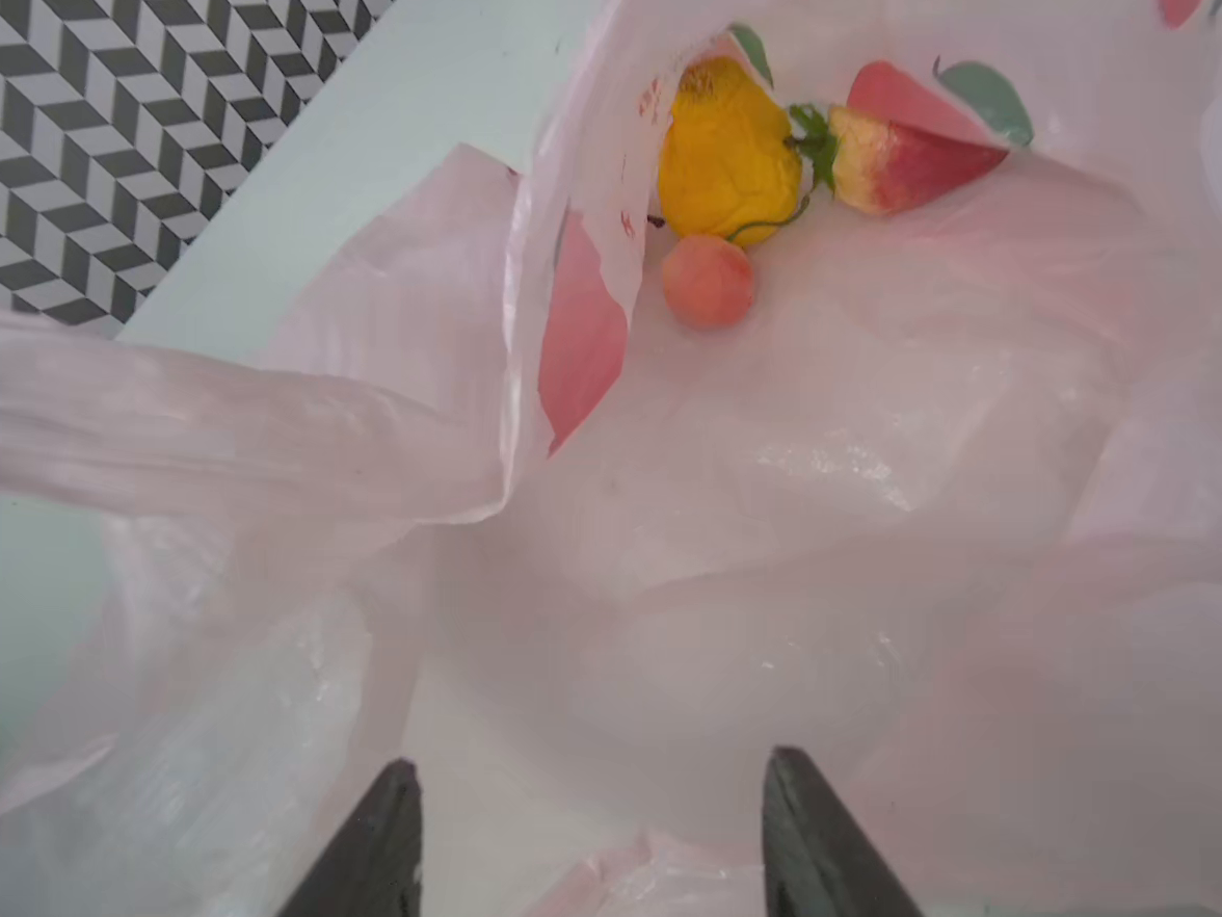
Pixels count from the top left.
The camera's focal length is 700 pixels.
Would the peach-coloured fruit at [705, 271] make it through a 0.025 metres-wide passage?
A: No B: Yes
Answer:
A
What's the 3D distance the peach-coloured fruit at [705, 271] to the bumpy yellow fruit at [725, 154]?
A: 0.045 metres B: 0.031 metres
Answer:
A
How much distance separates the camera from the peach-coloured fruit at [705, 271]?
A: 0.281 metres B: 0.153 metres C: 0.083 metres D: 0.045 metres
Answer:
A
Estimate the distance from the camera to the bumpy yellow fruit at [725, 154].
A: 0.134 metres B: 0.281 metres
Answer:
B
